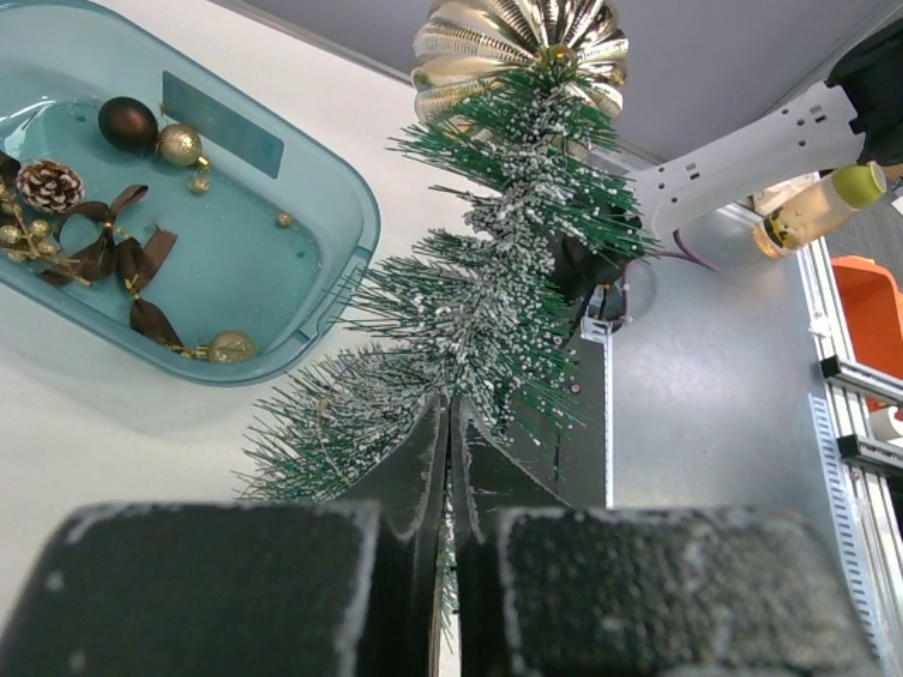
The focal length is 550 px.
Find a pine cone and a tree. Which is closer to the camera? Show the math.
Pine cone: at (51, 184), depth ≈ 44.0 cm
Tree: at (494, 284), depth ≈ 15.8 cm
Compare the depths: 15.8 < 44.0
Closer to the camera: tree
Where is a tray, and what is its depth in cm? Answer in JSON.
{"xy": [319, 155], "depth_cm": 50.7}
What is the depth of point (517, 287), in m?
0.157
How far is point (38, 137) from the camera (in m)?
0.485
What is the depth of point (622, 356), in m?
0.661
